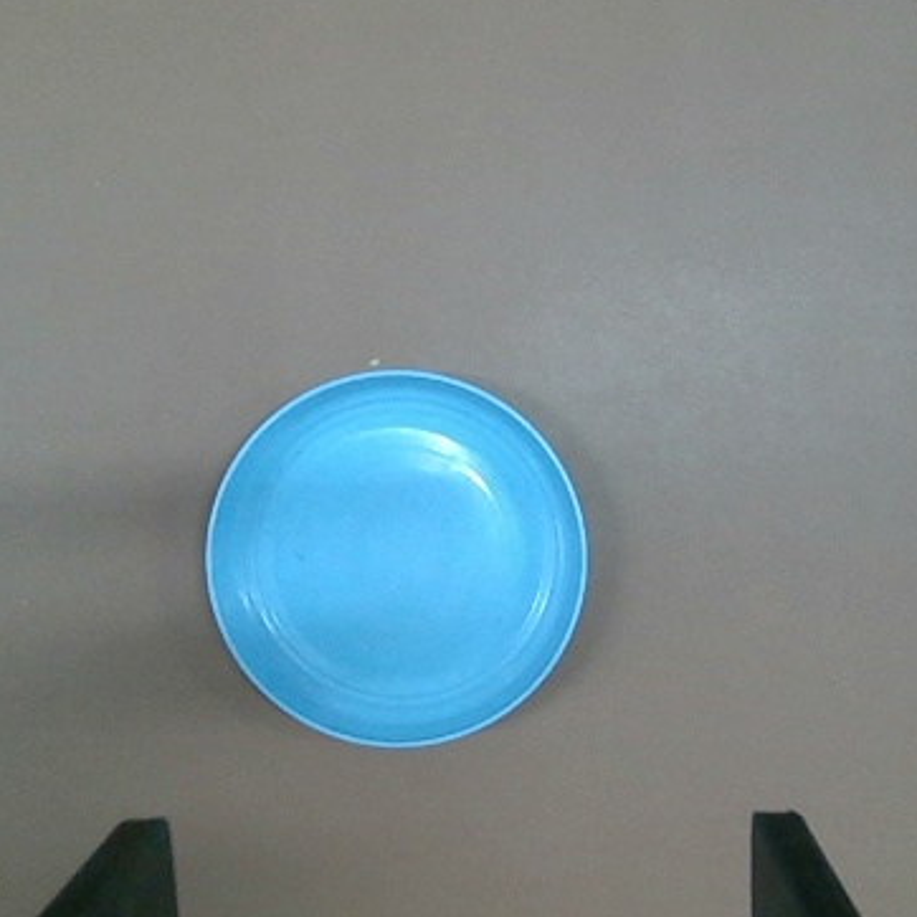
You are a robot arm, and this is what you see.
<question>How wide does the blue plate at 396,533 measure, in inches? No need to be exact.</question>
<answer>8</answer>
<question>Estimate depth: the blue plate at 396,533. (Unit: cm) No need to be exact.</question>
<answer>52</answer>
